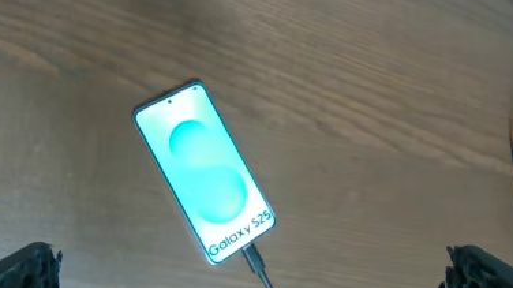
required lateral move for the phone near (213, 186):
left
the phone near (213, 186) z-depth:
382 millimetres
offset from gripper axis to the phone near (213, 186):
left 33 millimetres, down 152 millimetres
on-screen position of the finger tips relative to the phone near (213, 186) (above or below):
below
